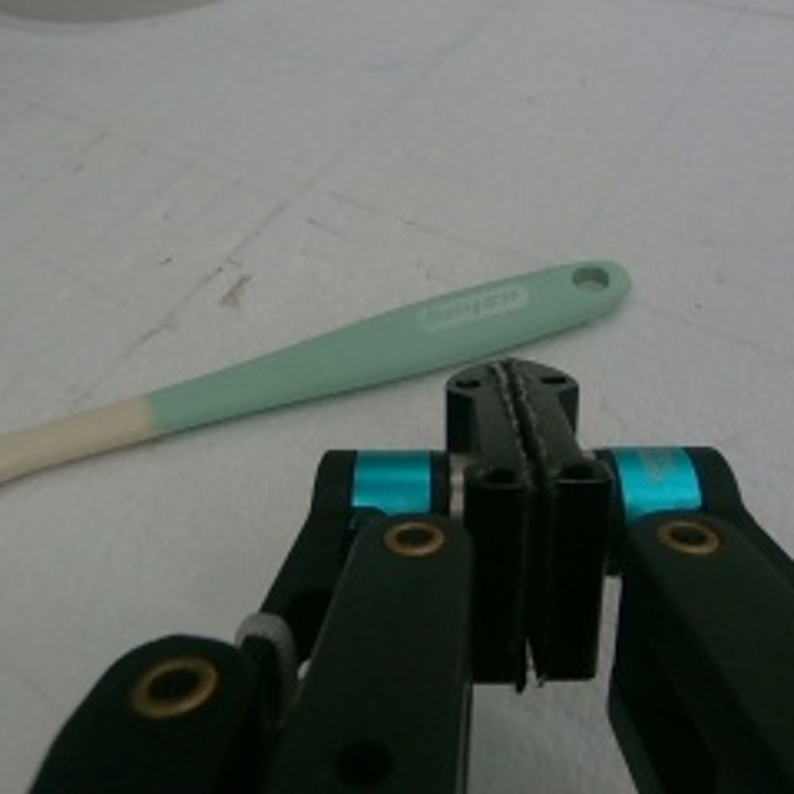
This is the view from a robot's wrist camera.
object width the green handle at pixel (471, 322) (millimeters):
13
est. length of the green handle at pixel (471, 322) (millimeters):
105
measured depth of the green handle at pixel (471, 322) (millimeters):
149
